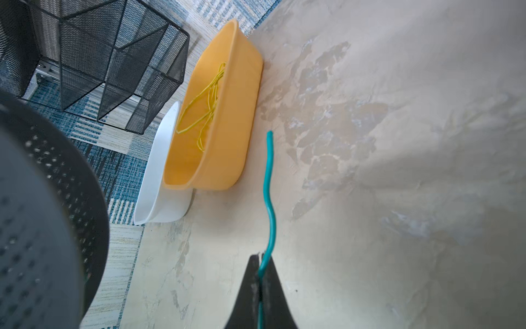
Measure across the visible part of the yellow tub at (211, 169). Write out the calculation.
Actual size ≈ 20.4 cm
Opposite edges: (198, 188), (238, 28)
Size in pixels = √((238 - 198)² + (188 - 28)²) = 165 px
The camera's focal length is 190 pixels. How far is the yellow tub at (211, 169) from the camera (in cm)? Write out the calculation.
Distance = focal length × actual size / size in pixels = 190 × 20.4 / 165 = 23.5 cm
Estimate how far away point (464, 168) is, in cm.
10.2
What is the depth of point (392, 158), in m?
0.129
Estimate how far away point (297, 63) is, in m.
0.235
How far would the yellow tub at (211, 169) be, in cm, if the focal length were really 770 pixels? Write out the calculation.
Distance = focal length × actual size / size in pixels = 770 × 20.4 / 165 = 95.2 cm
